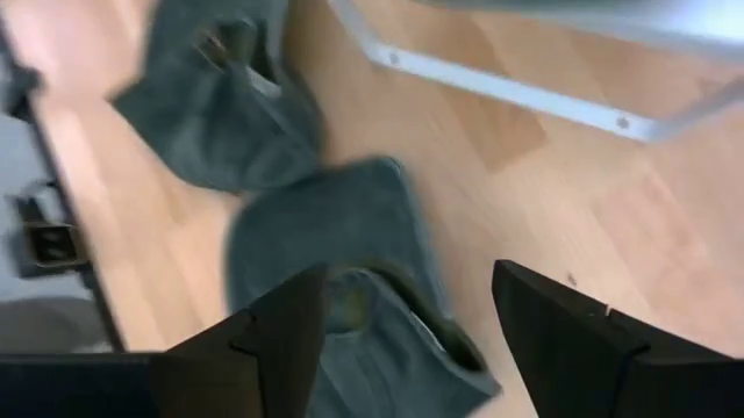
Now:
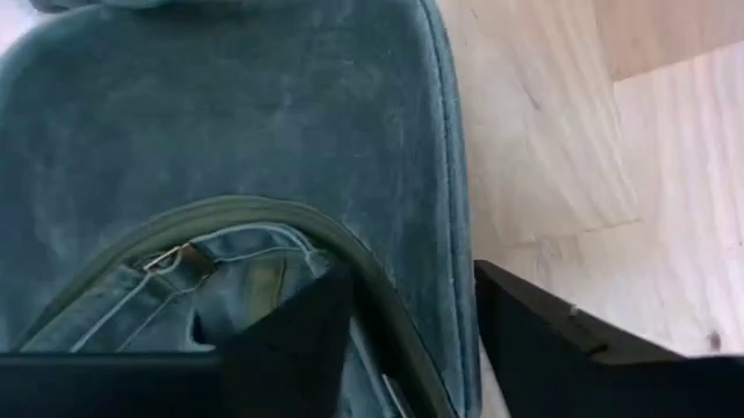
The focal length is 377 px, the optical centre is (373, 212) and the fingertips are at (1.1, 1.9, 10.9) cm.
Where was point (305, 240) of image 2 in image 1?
[369, 271]
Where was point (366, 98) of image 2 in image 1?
[385, 204]
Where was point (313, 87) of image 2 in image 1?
[361, 205]
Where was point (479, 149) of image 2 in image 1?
[442, 216]
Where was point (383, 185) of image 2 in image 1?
[399, 238]
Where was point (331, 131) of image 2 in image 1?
[373, 221]
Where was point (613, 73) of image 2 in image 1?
[491, 172]
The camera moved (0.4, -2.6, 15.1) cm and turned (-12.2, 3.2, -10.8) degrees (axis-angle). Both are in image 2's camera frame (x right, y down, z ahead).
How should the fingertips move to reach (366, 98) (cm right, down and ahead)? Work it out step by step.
Match in image 1: (385, 204)
Lens distortion: small, but the parallax is too slight for a reliable depth
Depth ≈ 12.0 cm
Right of the camera = (x − centre x) × depth / focal length = (366 − 373) × 12.0 / 377 = -0.2 cm
Down from the camera = (y − centre y) × depth / focal length = (98 − 212) × 12.0 / 377 = -3.6 cm
Offset = (right, down, depth) − fingertips = (-0.2, -3.6, 12.0) − (1.1, 1.9, 10.9) = (-1.3, -5.5, 1.1) cm
Between the fingers? no
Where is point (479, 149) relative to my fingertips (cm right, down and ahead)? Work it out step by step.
Match in image 1: (442, 216)
Lens distortion: small
With the camera's turn undone = (442, 216) rotated by (12.2, -3.2, 10.8) degrees = (427, 147)
Shift in x = 427 − 479 = -52 px
Pixels from centre = 427 − 373 = 54 px
Depth = (focal length × move right − pixels from centre × move ahead) / shift = (377 × 0.4 − 54 × 15.1) / (-52) = (150.8 − 815.4) / (-52) = -664.6 / (-52) = 12.8 cm
Right of the camera = (x − centre x) × depth / focal length = (479 − 373) × 12.8 / 377 = 3.6 cm
Down from the camera = (y − centre y) × depth / focal length = (149 − 212) × 12.8 / 377 = -2.1 cm
Offset = (right, down, depth) − fingertips = (3.6, -2.1, 12.8) − (1.1, 1.9, 10.9) = (2.5, -4.0, 1.9) cm
Between the fingers? no
